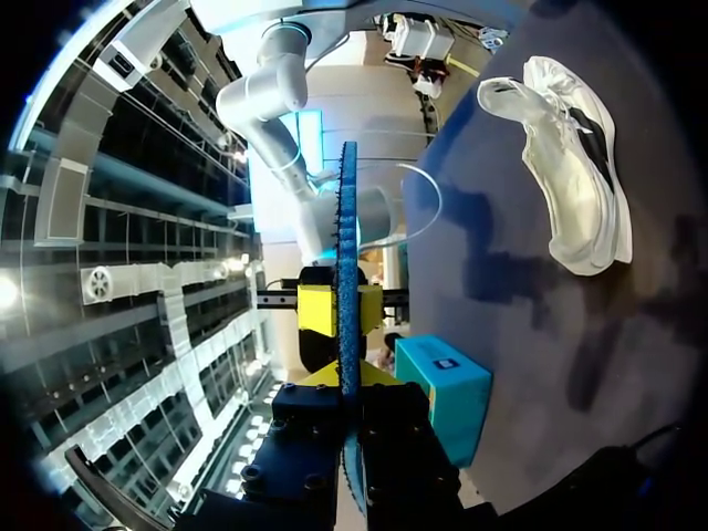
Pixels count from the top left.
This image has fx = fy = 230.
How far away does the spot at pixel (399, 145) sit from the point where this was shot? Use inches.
The spot at pixel (399, 145) sits about 83.6 in away.
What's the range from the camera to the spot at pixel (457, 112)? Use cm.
Around 45.4 cm.
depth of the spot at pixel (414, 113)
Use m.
2.100 m.
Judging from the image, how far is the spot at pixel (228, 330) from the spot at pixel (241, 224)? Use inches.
roughly 127.5 in
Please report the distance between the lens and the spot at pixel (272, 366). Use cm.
Its depth is about 681.4 cm.
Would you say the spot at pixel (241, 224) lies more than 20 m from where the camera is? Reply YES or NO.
NO
